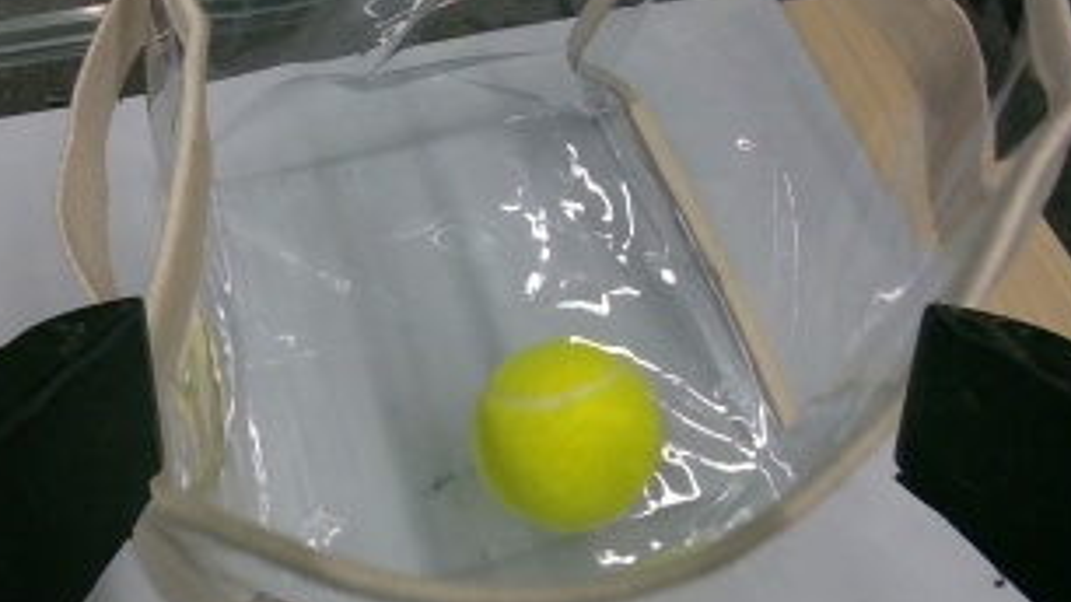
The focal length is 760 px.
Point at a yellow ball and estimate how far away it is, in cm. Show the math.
Location: (568, 435)
Edge pixels: (516, 509), (617, 358)
Apparent size = sqrt((617 - 516)^2 + (509 - 358)^2) = 182 px
Actual size: about 6.5 cm
Depth = focal length * actual size / apparent size = 760 * 6.5 / 182 = 27.1 cm
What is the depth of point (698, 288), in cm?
36.5
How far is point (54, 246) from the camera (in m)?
0.349
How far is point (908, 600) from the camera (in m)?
0.309
